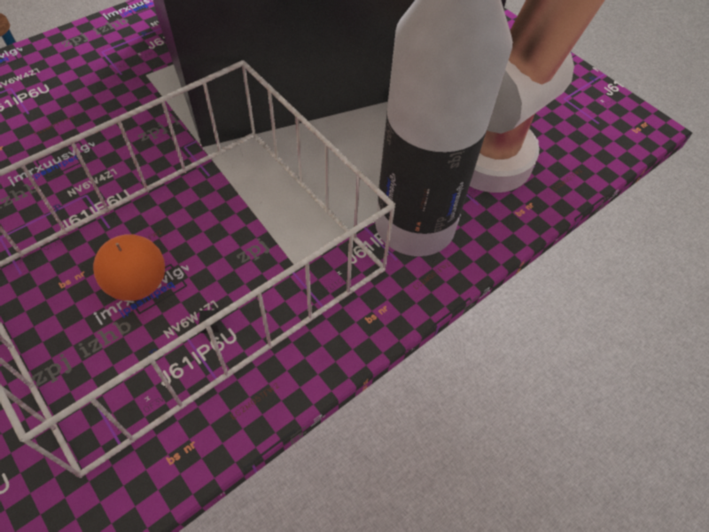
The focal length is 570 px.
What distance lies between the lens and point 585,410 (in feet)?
4.90

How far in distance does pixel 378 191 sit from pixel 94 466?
333 millimetres

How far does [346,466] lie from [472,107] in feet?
3.74

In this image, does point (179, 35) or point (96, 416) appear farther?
point (179, 35)

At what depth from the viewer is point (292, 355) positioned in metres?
0.54

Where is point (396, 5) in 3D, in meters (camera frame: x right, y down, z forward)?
(0.045, -0.281, 0.619)

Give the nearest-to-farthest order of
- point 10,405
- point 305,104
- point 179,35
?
1. point 10,405
2. point 179,35
3. point 305,104

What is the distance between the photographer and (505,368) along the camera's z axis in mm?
1550

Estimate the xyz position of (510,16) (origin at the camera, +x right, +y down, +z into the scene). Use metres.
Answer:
(0.229, -0.365, 0.840)

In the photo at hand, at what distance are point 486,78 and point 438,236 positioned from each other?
0.19 metres

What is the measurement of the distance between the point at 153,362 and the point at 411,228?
271 mm

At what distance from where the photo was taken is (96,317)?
0.55m

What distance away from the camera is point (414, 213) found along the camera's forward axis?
545 mm

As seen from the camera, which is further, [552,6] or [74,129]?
[74,129]

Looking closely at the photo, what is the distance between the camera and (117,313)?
0.56 m

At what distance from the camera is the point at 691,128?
2.08 m

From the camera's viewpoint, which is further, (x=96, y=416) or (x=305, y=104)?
(x=305, y=104)

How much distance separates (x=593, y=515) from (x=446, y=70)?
1295 millimetres

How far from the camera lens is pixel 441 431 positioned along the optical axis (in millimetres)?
1451

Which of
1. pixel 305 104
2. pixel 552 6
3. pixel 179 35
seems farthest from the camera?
pixel 305 104

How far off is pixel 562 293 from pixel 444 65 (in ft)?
4.62

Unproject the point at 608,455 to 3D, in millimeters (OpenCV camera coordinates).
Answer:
(634, 473, 1434)

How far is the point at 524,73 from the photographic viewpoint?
534 mm
